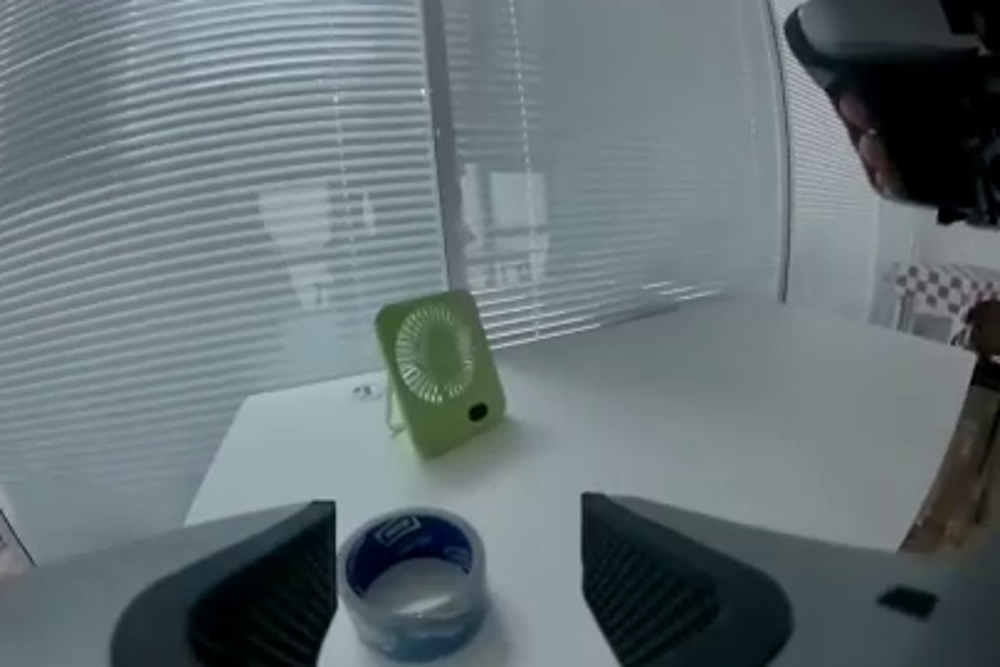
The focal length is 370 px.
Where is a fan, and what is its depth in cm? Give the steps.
Pixel: (443, 376)
Endpoints: (419, 298), (456, 444)
Span in pixels = √((456 − 419)² + (444 − 298)²) = 151 px
Physical span ≈ 15.6 cm
Depth = focal length × physical span ÷ span in pixels = 370 × 15.6 ÷ 151 = 38.2 cm
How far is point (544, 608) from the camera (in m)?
0.195
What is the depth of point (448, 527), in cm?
22.4
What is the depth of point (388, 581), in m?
0.221
